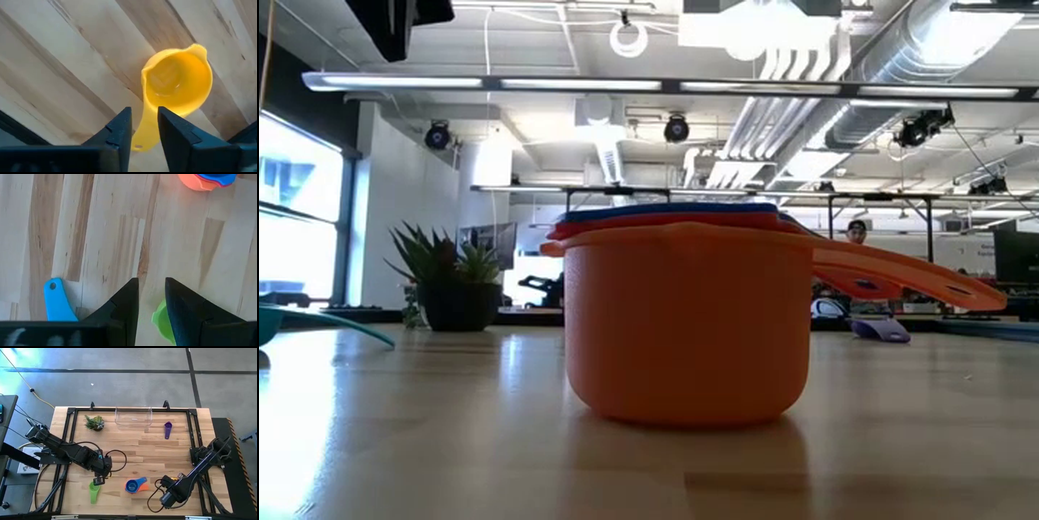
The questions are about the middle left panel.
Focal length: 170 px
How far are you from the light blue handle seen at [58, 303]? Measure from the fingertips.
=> 20.0cm
